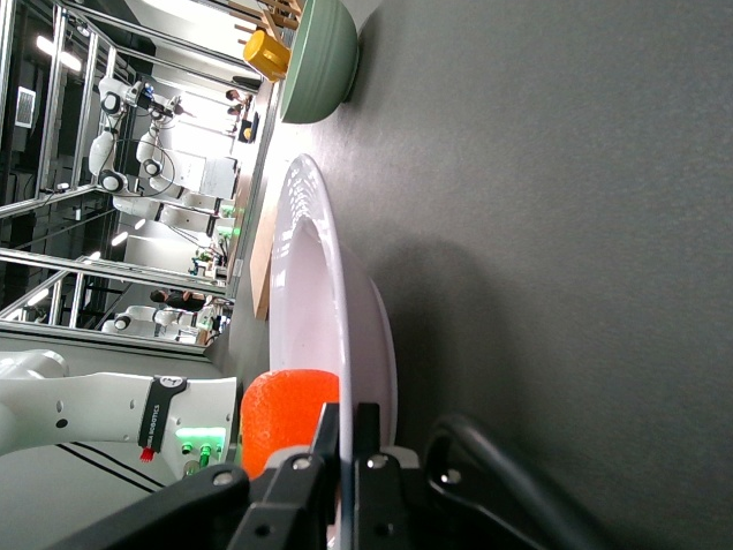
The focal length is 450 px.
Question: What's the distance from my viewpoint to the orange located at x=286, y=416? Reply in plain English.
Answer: About 18.2 cm.

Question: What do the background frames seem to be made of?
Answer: Metal, likely aluminum

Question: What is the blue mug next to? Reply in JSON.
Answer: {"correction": "the mug is yellow, not blue", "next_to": "green bowl"}

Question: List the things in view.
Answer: bowls, mug, orange item, gripper, robot arms, metal frames, people

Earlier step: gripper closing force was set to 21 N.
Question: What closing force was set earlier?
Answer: The closing force was set to 21 N.

